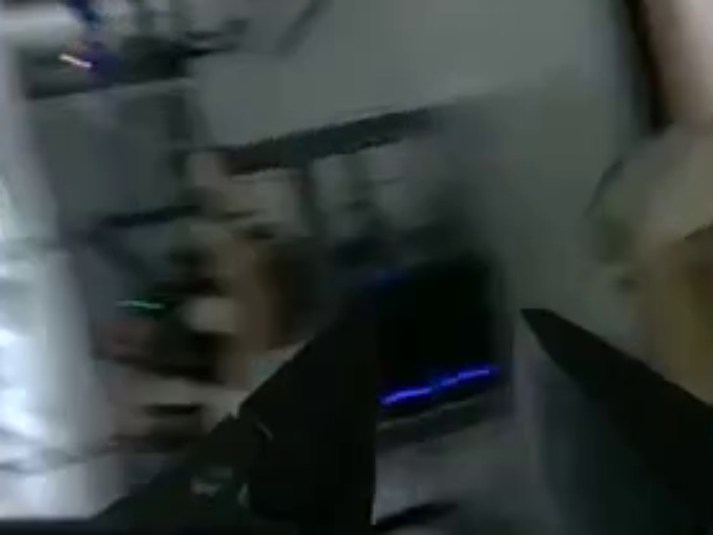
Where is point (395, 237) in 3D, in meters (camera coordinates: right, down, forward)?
(0.156, -0.121, 3.329)

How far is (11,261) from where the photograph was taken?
3.500 metres

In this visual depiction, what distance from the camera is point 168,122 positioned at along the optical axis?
3943 millimetres

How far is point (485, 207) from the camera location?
2.810 meters

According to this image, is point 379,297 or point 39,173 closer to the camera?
point 379,297

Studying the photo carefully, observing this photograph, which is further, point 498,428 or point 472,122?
point 498,428

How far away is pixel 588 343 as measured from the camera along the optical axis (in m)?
0.093

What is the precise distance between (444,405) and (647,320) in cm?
269.4

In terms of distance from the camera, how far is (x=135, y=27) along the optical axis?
4.135m

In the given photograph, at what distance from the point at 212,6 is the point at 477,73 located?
81.65 inches

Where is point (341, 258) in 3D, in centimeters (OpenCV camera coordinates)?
(-5.5, -3.7, 312.2)

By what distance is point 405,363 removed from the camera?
9.361 feet

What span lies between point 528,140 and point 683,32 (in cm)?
206.7

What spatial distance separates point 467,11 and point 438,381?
4.080 feet

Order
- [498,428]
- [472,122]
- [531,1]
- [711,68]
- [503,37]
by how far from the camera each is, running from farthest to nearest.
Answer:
[498,428], [472,122], [503,37], [531,1], [711,68]

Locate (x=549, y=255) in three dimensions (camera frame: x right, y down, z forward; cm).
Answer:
(57.1, -3.6, 245.2)

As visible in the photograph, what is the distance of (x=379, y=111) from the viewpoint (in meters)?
3.605

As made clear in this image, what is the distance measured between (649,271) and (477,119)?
99.45 inches

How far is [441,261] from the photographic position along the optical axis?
3.147 m

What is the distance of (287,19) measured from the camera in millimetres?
4473

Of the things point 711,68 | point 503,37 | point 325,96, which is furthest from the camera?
point 325,96

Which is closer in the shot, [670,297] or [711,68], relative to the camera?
[670,297]

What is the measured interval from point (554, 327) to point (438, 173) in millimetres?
3058
